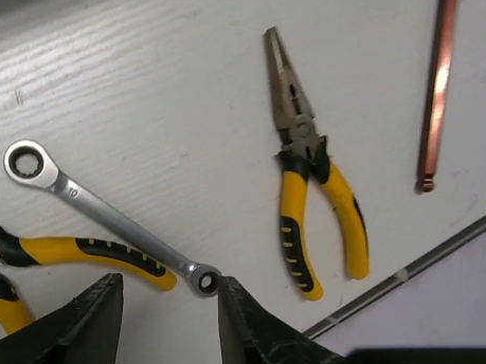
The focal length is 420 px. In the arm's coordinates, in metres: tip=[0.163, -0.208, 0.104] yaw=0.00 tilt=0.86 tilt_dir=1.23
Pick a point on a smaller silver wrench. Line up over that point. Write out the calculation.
Smaller silver wrench: pixel (102, 215)
Spot straight below the gripper: (123, 257)
Error right in the image ≈ -0.009 m
Error up in the image ≈ 0.022 m
Image right, in the arm's axes = (cos(yaw), sin(yaw)) = (cos(0.00), sin(0.00)) = (1.000, 0.000)
Image up, in the arm's axes = (-sin(yaw), cos(yaw)) = (0.000, 1.000)
Move = error right * image right + error up * image up = -0.009 * (1.000, 0.000) + 0.022 * (0.000, 1.000) = (-0.009, 0.022) m
Target = tip + move = (0.163, -0.208) + (-0.009, 0.022) = (0.154, -0.186) m
Distance to move = sqrt((-0.009)^2 + 0.022^2) = 0.024 m
Lined up before the move (within 0.02 m)? 0.024 >= 0.02, so no
